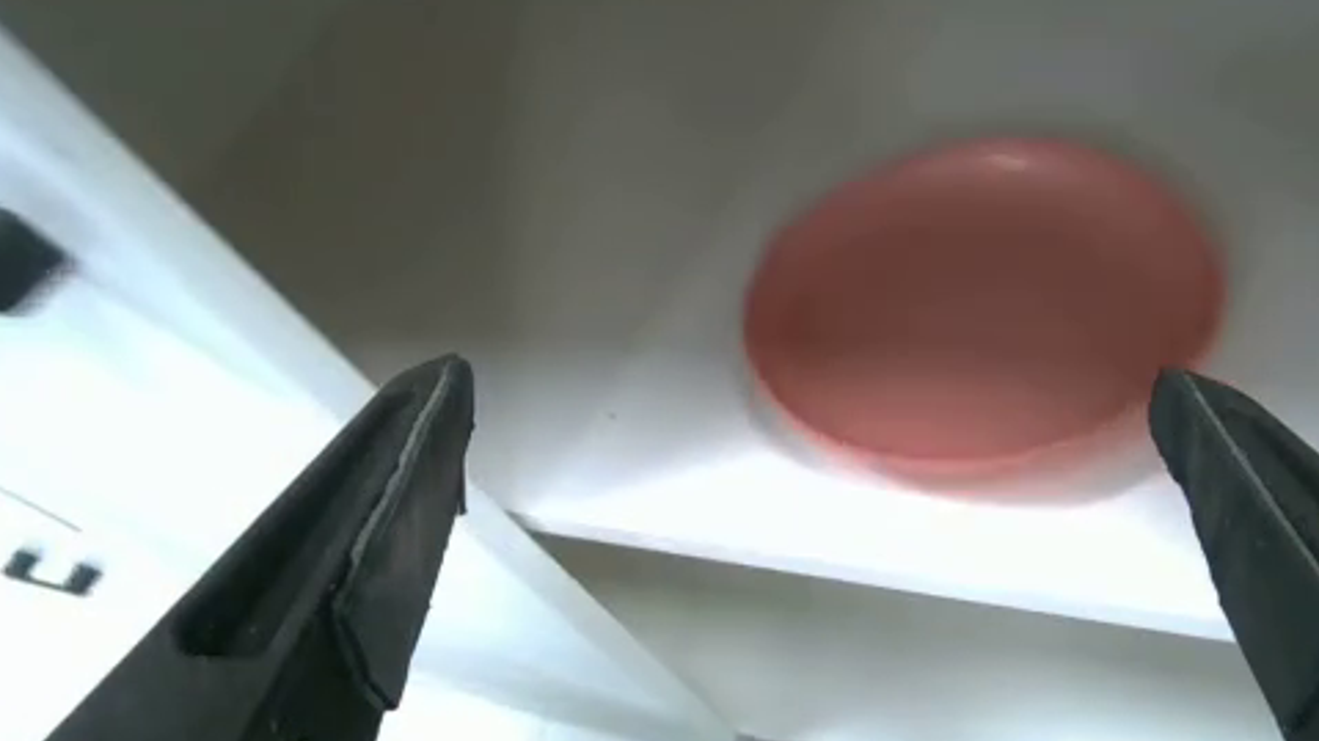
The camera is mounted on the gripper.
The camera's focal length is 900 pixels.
Does the shallow red plate seen at (x=984, y=293) have a width larger than 10 centimetres?
Yes.
distance camera the shallow red plate seen at (x=984, y=293)
[centimetres]
37.2 centimetres.
